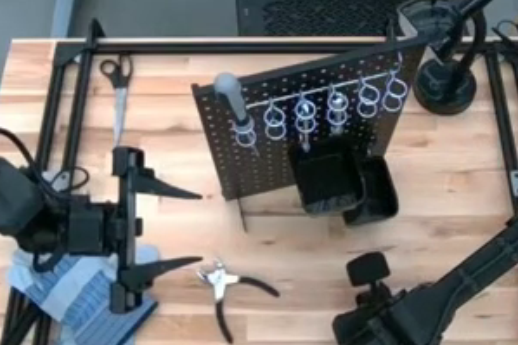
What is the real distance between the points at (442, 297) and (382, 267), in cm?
19.5
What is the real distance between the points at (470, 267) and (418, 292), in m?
0.07
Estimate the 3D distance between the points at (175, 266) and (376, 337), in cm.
30.1
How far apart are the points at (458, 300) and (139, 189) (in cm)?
39.8
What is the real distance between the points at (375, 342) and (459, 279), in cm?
14.8
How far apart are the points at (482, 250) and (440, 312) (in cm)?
9.1
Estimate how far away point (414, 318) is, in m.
0.68
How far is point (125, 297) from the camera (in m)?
0.58
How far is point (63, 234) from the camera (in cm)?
60.0
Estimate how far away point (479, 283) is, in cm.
65.2
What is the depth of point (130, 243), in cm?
61.4
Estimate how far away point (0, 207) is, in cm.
53.8
